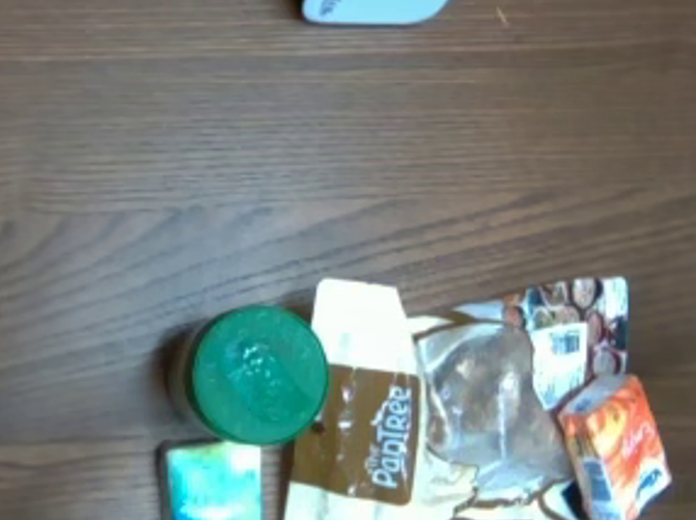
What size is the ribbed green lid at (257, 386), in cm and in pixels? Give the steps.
Physical size ≈ 6.3 cm
Edge pixels: (257, 307), (257, 443)
Apparent size = 443 − 307 = 136 px
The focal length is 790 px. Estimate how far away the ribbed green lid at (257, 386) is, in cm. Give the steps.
Depth = focal length × physical size / apparent size = 790 × 6.3 / 136 = 36.6 cm
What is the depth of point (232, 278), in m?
0.459
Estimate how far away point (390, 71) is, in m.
0.494
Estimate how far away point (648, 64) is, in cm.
53.8
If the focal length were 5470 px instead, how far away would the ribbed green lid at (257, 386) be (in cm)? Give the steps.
Depth = focal length × physical size / apparent size = 5470 × 6.3 / 136 = 253.4 cm
